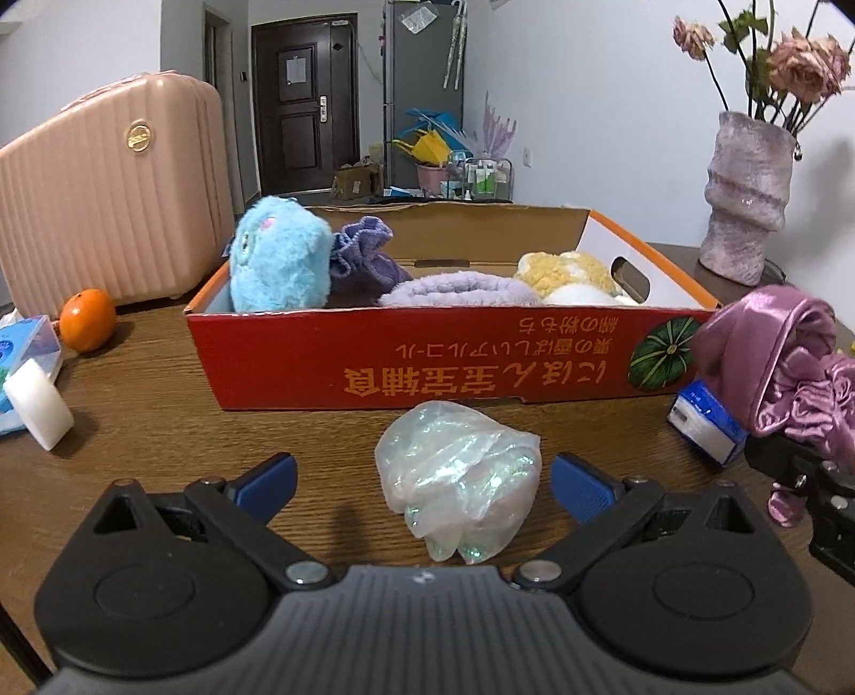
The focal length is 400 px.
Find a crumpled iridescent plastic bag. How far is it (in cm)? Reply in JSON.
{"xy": [459, 479], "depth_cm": 13.0}
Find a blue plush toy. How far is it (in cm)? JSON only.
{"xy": [278, 261], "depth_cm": 19.7}
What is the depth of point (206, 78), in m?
2.34
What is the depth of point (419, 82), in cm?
230.3
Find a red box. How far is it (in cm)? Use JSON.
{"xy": [427, 363], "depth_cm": 21.3}
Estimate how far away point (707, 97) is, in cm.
57.6
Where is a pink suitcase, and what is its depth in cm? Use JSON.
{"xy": [107, 198], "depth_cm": 26.7}
